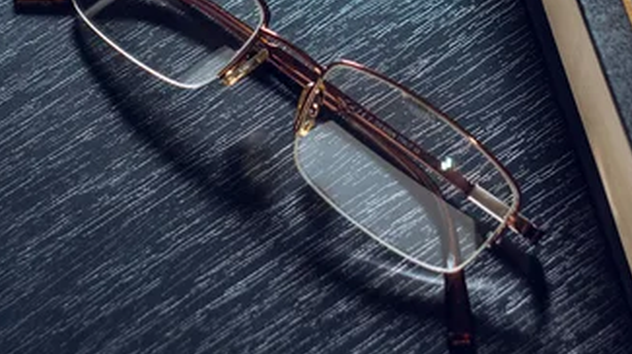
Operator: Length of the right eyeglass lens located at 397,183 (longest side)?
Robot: 51 millimeters.
